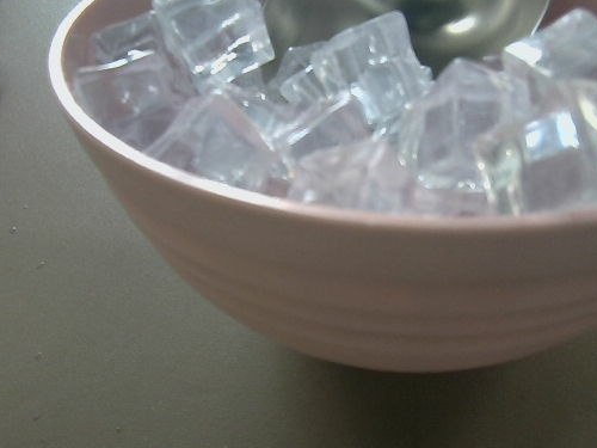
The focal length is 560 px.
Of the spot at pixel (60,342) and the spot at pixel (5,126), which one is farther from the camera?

The spot at pixel (5,126).

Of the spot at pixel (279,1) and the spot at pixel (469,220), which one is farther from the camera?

The spot at pixel (279,1).

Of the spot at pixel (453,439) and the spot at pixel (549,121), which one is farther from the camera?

The spot at pixel (453,439).

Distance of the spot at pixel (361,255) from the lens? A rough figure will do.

4 inches.

